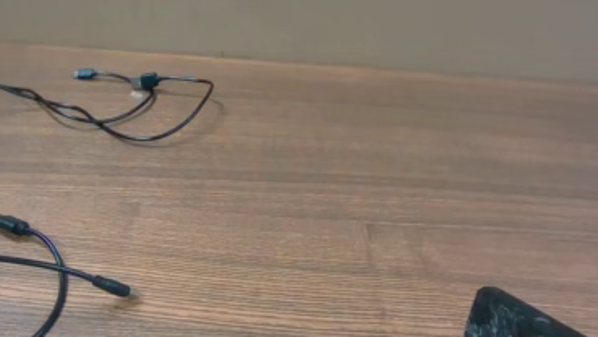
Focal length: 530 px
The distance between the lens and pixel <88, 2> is 56 cm.
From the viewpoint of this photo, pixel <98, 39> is 59 cm away.
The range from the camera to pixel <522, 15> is 60 cm.
